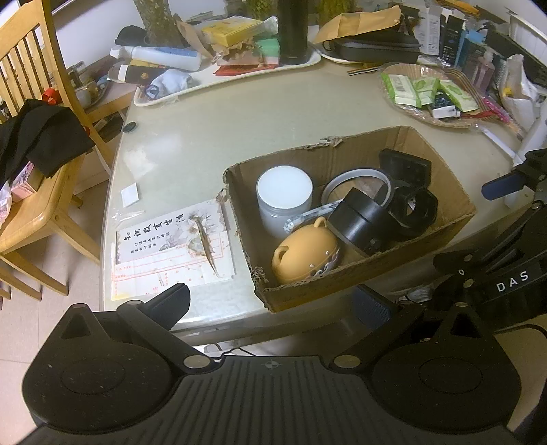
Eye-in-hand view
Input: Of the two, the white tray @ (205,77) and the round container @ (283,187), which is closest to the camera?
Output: the round container
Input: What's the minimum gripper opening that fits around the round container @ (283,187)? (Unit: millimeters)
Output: 54 mm
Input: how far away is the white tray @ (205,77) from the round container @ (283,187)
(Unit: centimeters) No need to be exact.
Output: 42 cm
